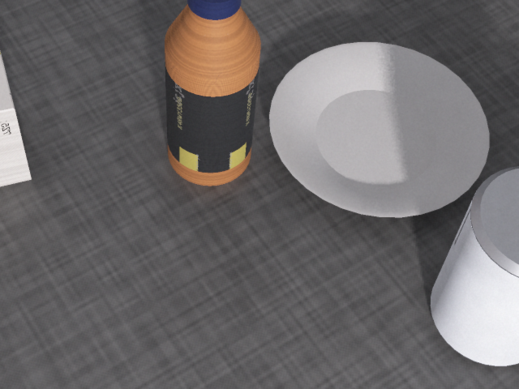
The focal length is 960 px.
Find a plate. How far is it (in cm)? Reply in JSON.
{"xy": [379, 130], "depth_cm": 66.4}
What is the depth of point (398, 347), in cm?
57.7
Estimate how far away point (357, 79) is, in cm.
68.3
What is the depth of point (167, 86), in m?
0.578
